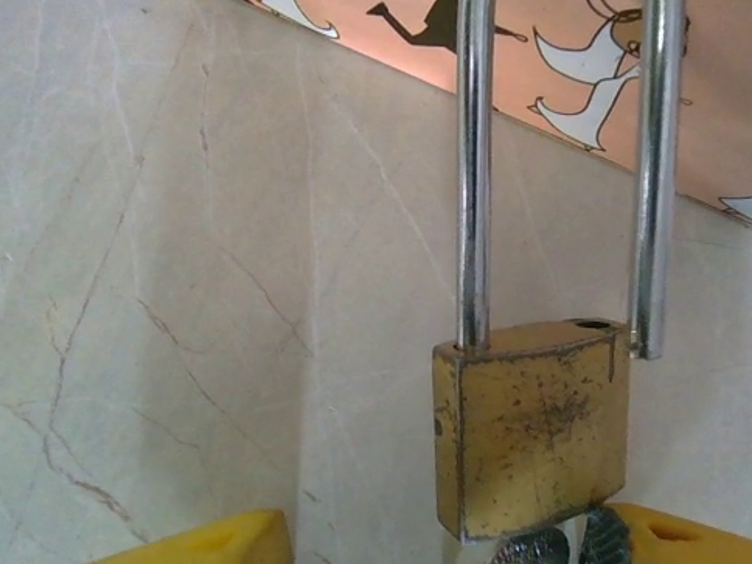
Input: Where, left or right, would the padlock near (532,429) be in a left-right mirrored copy of the picture?
Output: left
Input: If you swept your eyes up from the bottom edge of the picture, which of the key near (529,561) or the padlock near (532,429) would you come to first?
Output: the key
